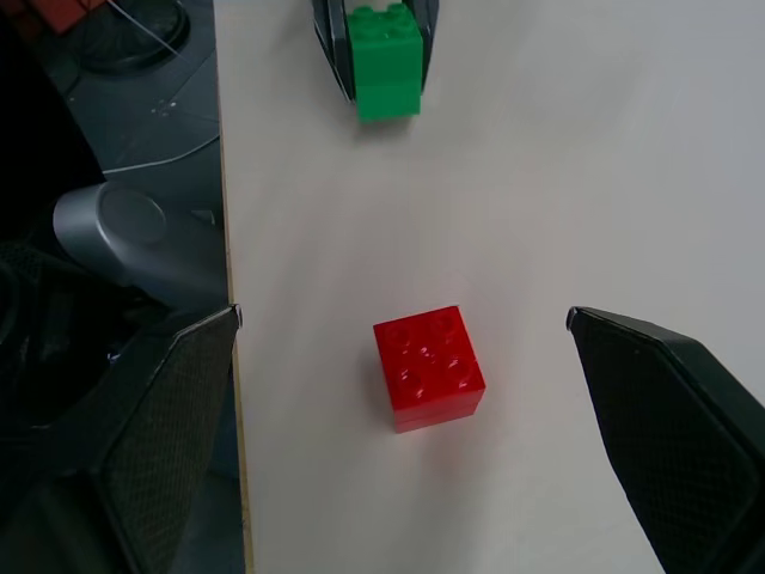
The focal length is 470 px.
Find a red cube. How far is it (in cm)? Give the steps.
Location: (428, 367)
Endpoints: (385, 379), (476, 357)
Span in the image = sqrt((476 - 385)**2 + (379 - 357)**2) = 94 px
Actual span ~ 3.0 cm
Distance from the camera = focal length * actual span / span in the image = 470 * 3.0 / 94 = 15.0 cm
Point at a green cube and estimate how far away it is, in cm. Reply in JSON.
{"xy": [387, 61], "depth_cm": 21.6}
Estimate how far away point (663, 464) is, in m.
0.07
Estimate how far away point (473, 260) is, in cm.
20.9
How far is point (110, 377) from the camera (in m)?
0.07
